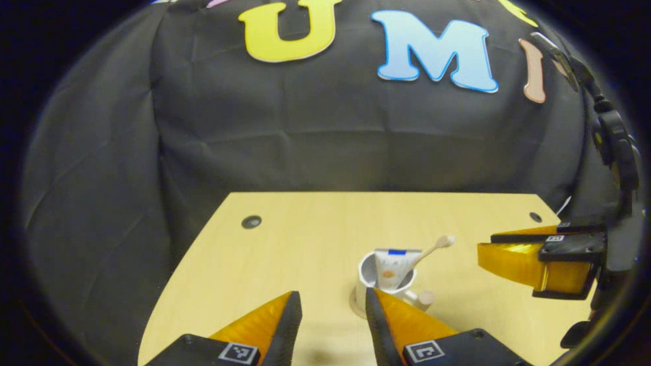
(1) What's the depth of pixel (221, 131) in this frame? [cm]
Solution: about 57.4 cm
(2) Need depth of pixel (288, 121) from the camera. [cm]
Solution: about 54.8 cm
(3) Pixel (455, 248) vs pixel (479, 109): is the first one nearer the camera? Answer yes or no.
Solution: yes
(4) Estimate depth: pixel (348, 256). [cm]
Solution: about 31.3 cm
(5) Distance from pixel (372, 101) to pixel (288, 121)? [cm]
Solution: about 23.1 cm
